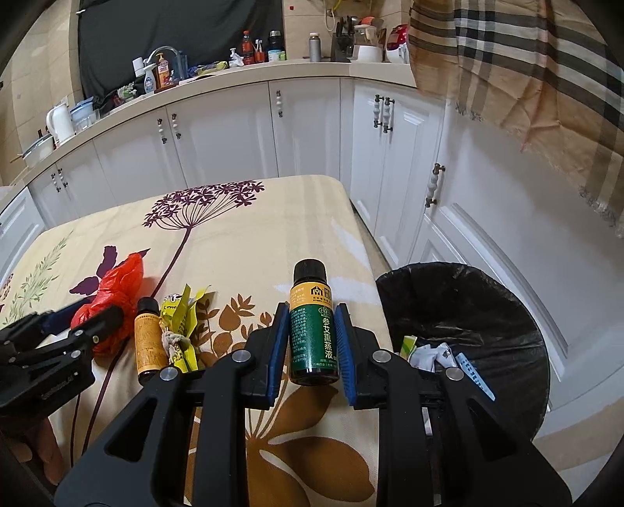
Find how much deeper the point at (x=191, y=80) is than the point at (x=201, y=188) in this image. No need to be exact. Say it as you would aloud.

Four hundred thirteen millimetres

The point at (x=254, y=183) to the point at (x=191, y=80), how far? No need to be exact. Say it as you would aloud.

Eight hundred sixty-seven millimetres

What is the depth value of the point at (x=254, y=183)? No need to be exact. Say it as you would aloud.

Three hundred six millimetres

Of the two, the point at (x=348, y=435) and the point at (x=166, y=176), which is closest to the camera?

The point at (x=348, y=435)

